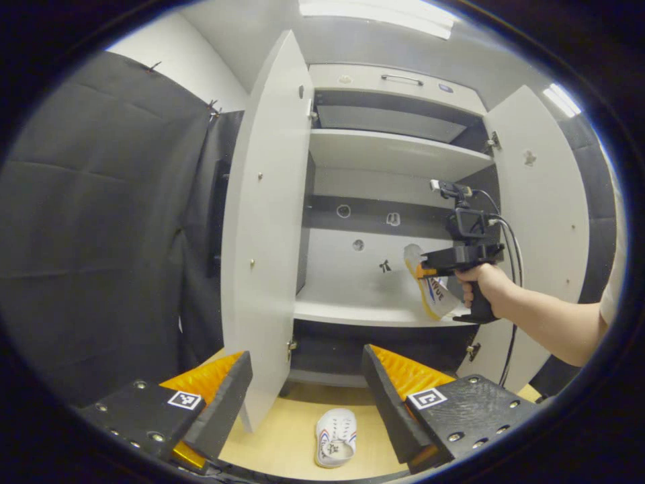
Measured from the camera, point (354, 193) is 60.9 centimeters away.
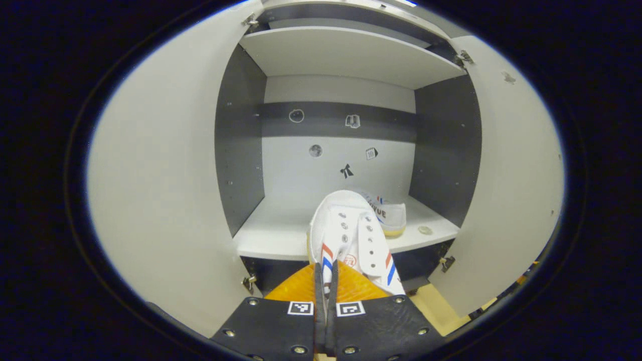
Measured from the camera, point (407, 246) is 21.1 centimeters away.
